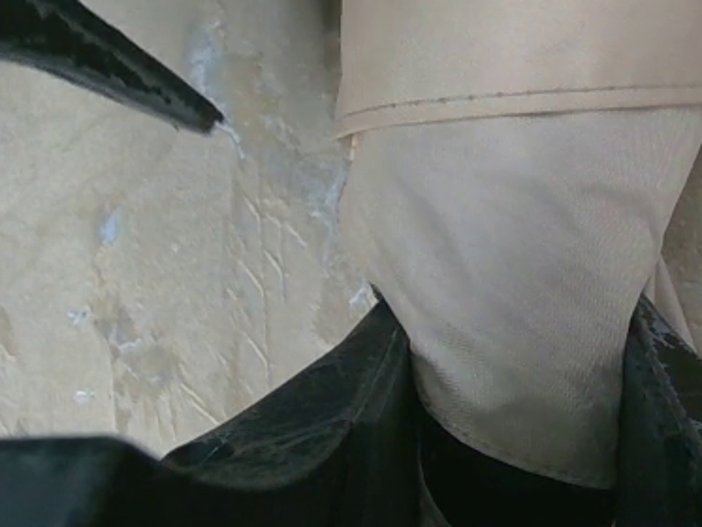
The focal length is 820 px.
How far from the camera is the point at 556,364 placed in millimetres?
104

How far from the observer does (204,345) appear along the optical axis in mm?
206

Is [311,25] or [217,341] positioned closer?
[311,25]

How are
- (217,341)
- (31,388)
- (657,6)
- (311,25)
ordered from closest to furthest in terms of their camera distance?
(657,6), (311,25), (217,341), (31,388)

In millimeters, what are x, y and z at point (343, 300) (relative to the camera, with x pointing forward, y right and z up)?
(182, -1, -8)

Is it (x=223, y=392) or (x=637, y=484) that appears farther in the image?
(x=223, y=392)

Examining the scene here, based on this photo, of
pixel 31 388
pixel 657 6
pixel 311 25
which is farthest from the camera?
pixel 31 388

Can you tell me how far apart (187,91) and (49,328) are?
11.7cm

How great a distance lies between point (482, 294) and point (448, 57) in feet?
0.099

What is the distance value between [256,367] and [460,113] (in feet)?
0.367

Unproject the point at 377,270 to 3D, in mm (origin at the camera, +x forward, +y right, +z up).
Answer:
(113, 4, -1)

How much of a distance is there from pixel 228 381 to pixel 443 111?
119mm

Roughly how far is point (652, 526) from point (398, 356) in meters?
0.038

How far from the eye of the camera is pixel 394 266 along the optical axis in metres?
0.110

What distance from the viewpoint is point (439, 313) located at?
0.106 metres

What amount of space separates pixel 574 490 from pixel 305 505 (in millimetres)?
55

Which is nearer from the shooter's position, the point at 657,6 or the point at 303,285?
the point at 657,6

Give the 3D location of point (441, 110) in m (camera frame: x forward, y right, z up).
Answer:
(0.101, 0.011, 0.019)

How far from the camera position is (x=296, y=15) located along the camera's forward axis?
177 millimetres

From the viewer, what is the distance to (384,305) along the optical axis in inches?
5.04

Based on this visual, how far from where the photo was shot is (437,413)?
0.358 feet

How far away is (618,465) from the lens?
0.378 ft

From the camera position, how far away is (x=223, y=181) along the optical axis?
0.195 metres
